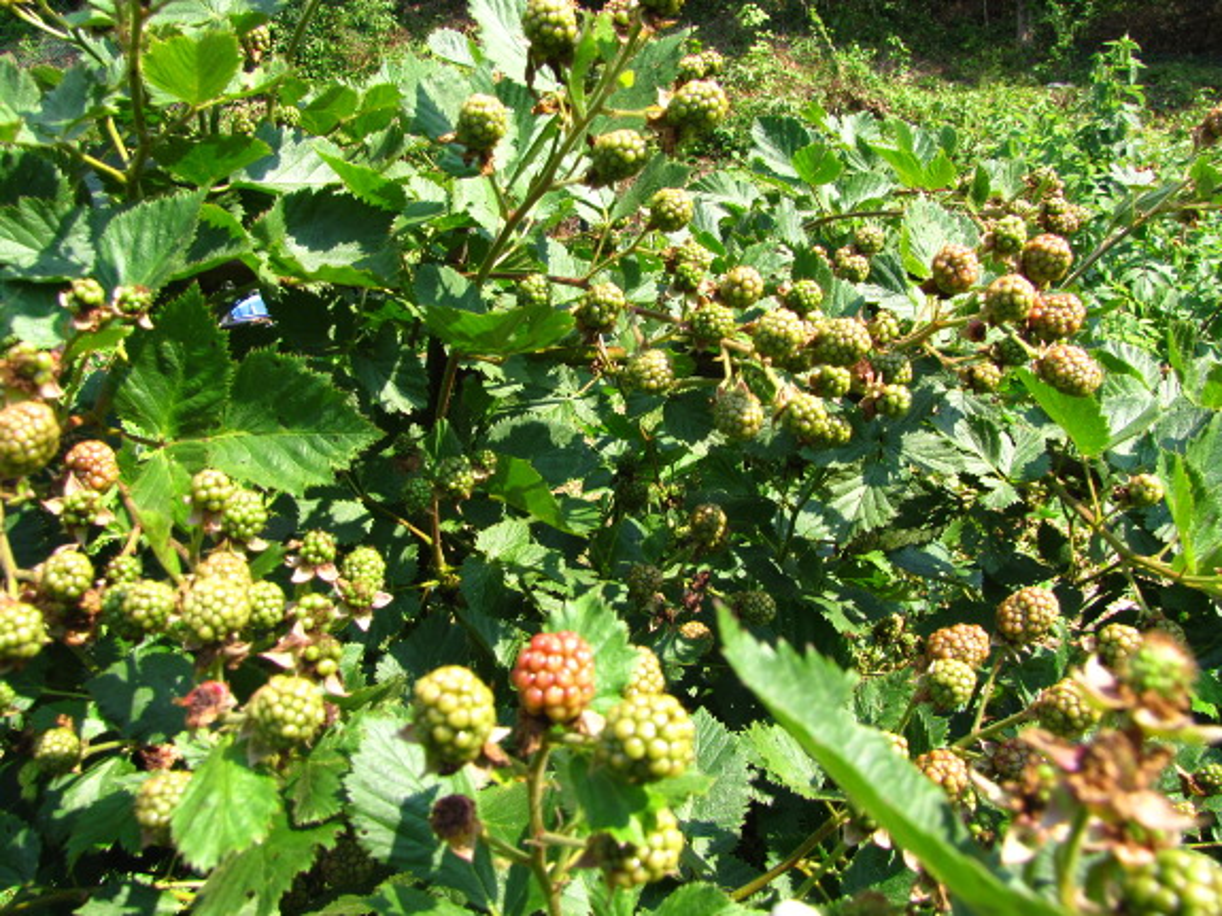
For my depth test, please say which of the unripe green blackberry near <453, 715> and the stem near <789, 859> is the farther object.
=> the stem
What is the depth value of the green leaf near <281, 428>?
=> 34.2 centimetres
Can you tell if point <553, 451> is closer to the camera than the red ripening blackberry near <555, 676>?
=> no
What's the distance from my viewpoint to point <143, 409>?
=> 32.6 centimetres
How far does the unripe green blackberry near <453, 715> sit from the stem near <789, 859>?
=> 14.1 centimetres
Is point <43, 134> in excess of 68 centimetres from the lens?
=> no
